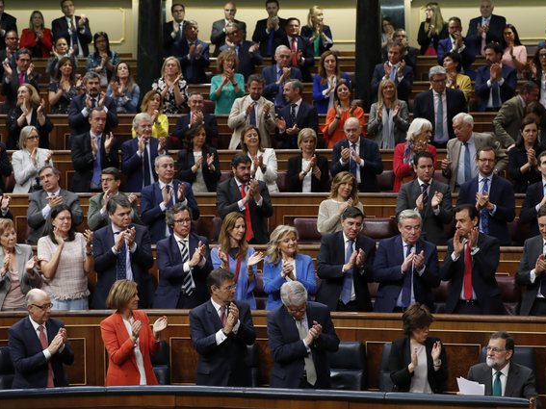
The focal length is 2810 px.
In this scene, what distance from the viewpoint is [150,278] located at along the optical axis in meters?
17.0

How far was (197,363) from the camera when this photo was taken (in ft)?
52.0

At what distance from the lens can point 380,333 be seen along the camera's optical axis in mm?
15566

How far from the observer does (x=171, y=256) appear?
16584mm

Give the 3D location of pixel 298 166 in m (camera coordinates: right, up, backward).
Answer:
(0.18, 0.26, -19.80)

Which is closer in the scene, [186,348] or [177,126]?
[186,348]

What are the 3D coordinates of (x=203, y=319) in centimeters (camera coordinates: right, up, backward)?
(-37, -61, -1486)

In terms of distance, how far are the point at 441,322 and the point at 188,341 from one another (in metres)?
1.57

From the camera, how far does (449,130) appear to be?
21161 millimetres

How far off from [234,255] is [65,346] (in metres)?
1.90

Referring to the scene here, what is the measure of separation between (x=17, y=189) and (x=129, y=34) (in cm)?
1130

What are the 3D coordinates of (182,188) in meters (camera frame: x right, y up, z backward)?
(-0.59, 0.11, -18.24)

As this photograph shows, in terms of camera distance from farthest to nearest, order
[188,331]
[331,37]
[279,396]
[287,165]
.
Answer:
[331,37] → [287,165] → [188,331] → [279,396]

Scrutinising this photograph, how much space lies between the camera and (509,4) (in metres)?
29.8

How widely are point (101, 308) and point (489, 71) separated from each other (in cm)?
696

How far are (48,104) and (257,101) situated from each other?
10.6 ft

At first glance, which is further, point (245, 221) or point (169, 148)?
point (169, 148)

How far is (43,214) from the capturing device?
18.2 m

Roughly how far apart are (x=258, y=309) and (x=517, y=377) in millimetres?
2962

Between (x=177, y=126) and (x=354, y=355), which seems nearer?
(x=354, y=355)

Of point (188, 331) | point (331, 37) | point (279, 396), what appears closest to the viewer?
point (279, 396)

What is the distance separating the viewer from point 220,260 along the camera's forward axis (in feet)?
54.0

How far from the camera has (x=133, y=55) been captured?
100 ft
